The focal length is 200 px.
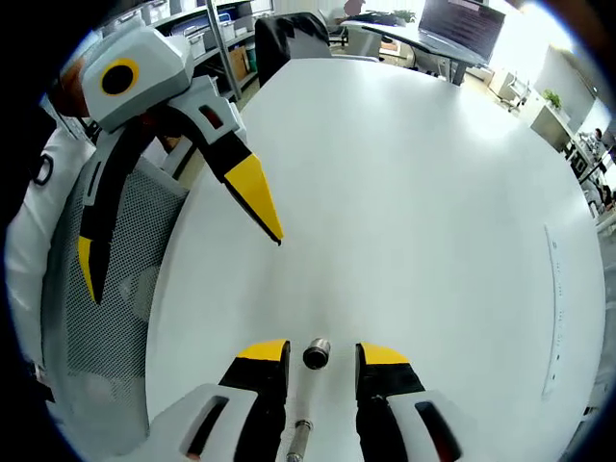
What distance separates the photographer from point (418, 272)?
0.585ft

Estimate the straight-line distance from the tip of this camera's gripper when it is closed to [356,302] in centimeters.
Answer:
5.8

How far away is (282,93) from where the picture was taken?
0.302 metres

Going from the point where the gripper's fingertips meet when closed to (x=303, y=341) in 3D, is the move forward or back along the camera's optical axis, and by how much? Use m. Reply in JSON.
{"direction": "forward", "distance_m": 0.038}

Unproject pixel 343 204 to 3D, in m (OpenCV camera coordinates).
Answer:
(0.027, -0.043, 0.207)

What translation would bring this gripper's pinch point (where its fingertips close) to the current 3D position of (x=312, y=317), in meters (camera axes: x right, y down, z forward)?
(-0.008, 0.000, 0.045)

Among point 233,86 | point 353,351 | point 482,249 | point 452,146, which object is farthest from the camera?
point 233,86

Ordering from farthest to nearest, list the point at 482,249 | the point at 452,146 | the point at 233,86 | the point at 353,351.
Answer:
the point at 233,86 → the point at 452,146 → the point at 482,249 → the point at 353,351

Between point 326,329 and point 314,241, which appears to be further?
point 314,241

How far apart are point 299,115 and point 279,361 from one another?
12.54 inches

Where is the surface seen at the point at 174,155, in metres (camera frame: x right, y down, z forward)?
(-1.131, -0.724, 1.213)

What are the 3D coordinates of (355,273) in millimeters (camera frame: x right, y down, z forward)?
(35, 25, 182)

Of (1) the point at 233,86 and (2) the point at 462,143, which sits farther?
(1) the point at 233,86

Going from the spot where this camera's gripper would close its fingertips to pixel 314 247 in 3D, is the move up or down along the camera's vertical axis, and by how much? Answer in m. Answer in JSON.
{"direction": "up", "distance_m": 0.060}

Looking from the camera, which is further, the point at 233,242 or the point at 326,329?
the point at 233,242

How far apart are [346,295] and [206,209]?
186mm

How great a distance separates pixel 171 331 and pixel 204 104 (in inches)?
8.52

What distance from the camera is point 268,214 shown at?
102 mm

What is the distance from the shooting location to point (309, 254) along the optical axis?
191 mm

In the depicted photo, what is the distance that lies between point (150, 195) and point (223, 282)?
159mm

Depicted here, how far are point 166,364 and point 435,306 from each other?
0.291m

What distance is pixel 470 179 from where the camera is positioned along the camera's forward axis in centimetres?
21.5

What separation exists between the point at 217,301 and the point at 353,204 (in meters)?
0.170

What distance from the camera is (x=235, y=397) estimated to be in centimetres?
5.3

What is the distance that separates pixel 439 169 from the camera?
0.221 m

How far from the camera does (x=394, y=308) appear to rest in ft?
0.553

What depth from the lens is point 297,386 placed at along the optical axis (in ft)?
0.488
